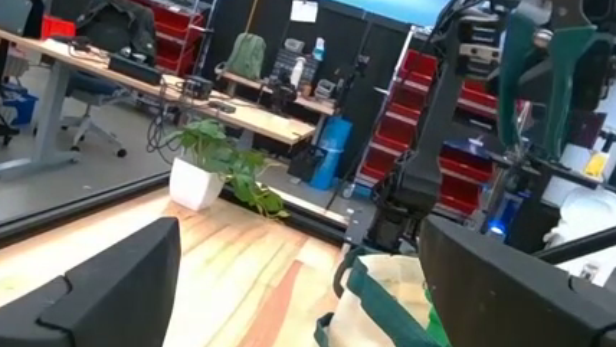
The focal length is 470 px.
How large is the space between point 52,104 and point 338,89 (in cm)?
224.6

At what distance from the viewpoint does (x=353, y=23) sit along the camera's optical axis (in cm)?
412.0

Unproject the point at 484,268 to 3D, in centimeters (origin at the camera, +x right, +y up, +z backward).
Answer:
(3.0, -1.6, -8.5)

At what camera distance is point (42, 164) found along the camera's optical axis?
2.801 meters

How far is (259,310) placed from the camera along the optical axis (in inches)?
19.79

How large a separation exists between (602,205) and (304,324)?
11.926ft

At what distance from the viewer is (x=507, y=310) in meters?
0.079

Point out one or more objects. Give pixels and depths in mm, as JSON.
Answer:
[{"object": "teal-handled pruning shears", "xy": [528, 43], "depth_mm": 365}]

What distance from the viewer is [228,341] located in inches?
16.93

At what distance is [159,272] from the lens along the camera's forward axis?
0.088m

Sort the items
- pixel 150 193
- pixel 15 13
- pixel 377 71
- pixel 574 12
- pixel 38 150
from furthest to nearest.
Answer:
pixel 377 71
pixel 38 150
pixel 15 13
pixel 150 193
pixel 574 12

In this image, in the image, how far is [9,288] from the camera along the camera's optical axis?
0.382 meters

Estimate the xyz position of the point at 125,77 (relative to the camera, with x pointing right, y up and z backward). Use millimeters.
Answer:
(-946, 501, -2323)

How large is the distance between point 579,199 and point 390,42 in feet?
6.212

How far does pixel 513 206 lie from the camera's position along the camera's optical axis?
374.6 centimetres

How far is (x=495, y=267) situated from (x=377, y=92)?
162.21 inches

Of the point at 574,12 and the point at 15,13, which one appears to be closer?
the point at 574,12

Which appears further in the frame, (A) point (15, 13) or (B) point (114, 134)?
(B) point (114, 134)
